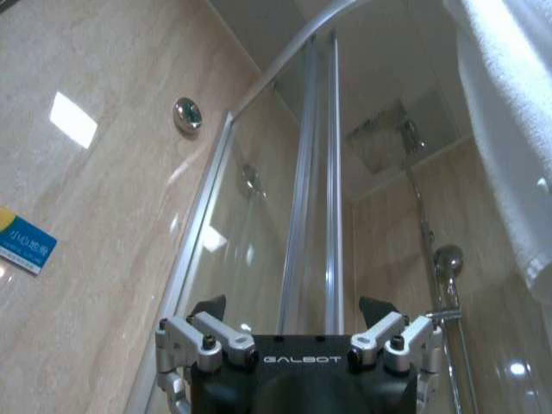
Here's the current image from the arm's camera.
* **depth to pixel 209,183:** 82.4 cm
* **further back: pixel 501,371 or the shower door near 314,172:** Pixel 501,371
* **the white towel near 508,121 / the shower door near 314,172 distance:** 29.3 cm
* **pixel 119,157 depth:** 67.9 cm
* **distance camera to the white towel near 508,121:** 40.9 cm
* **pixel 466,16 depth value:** 51.7 cm
